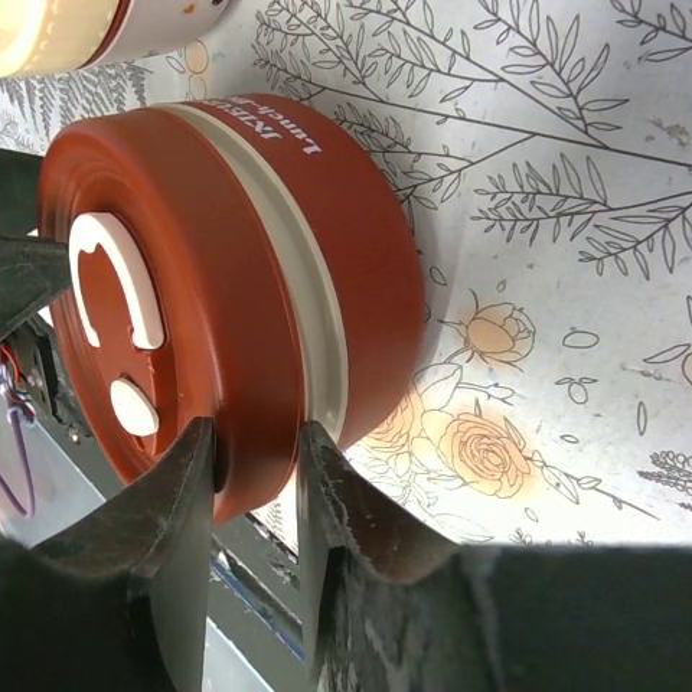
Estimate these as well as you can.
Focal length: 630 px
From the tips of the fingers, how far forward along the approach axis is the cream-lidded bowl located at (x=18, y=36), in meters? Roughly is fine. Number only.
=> 0.08
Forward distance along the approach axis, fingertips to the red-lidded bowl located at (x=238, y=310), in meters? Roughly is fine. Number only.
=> 0.01
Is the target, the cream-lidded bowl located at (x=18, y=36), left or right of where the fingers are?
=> left
